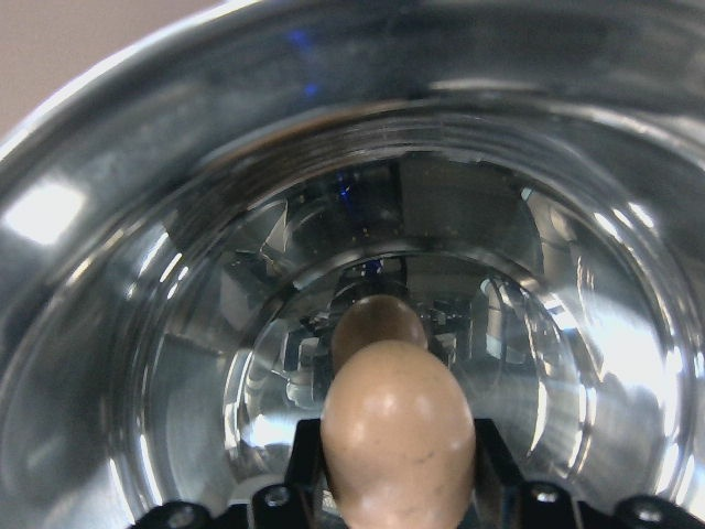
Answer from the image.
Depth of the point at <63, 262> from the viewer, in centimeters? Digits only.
10.5

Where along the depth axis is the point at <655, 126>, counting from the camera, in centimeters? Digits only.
11.2

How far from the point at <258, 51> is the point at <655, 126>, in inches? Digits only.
3.4

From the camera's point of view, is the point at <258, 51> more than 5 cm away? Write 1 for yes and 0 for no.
1

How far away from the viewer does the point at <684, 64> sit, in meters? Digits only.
0.093

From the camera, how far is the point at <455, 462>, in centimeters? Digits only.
13.1

